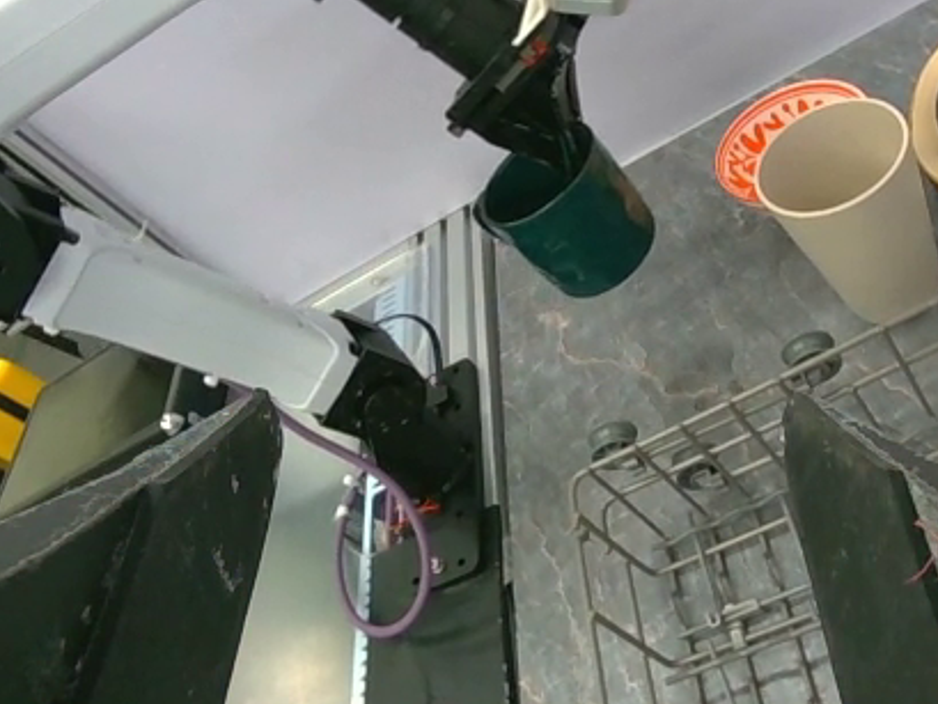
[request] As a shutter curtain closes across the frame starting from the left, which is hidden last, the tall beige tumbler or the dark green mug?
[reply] the tall beige tumbler
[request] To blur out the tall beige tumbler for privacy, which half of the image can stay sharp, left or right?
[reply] left
